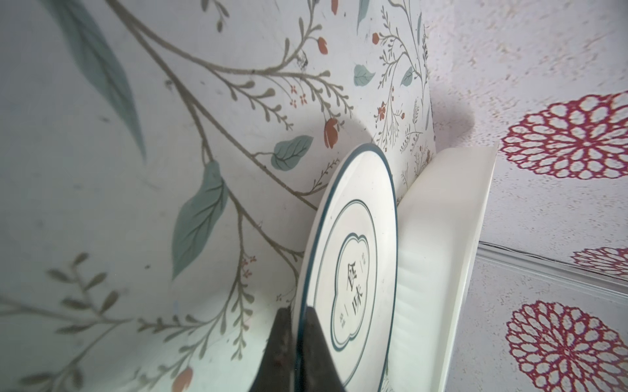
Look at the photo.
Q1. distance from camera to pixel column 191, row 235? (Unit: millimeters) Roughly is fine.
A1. about 77 mm

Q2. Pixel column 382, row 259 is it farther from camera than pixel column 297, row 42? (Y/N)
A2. Y

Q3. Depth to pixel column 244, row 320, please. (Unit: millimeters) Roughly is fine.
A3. about 97 mm

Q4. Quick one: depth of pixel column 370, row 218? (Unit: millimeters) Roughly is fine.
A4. about 170 mm

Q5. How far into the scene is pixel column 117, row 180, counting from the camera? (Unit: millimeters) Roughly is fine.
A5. about 61 mm

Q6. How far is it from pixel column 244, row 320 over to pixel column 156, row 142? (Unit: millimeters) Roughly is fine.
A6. about 76 mm

